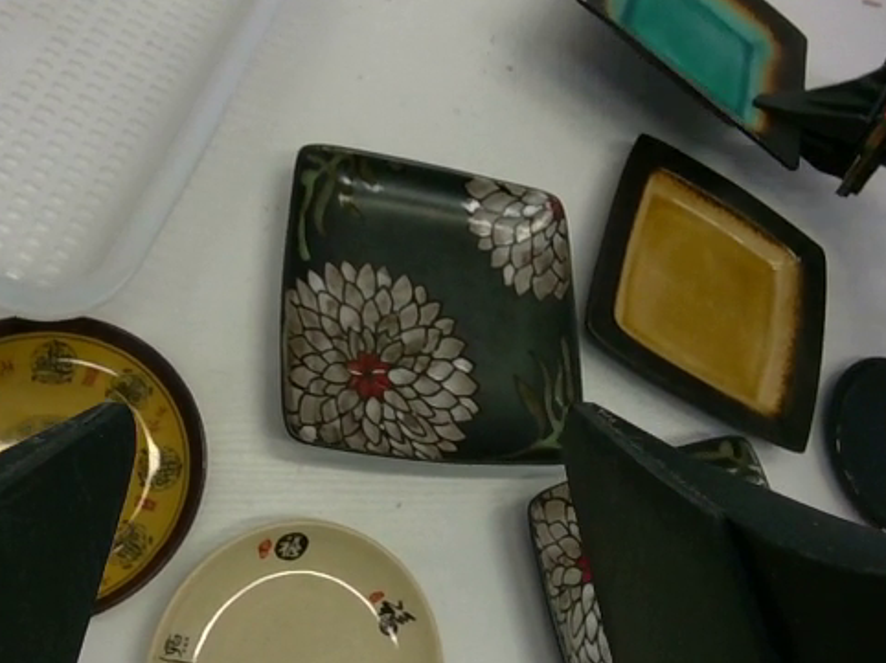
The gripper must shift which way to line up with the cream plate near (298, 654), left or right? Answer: Left.
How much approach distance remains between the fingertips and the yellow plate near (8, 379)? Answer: Approx. 12.6 cm.
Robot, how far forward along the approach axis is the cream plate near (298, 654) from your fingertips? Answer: Approx. 2.3 cm.
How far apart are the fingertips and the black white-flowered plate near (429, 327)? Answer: Approx. 29.6 cm.
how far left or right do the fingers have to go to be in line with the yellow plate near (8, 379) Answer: 17.5 cm to the left.
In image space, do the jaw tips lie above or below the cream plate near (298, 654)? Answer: Above.
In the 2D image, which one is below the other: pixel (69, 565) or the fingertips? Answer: Pixel (69, 565).
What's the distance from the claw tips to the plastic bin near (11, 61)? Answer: Approx. 37.3 cm.
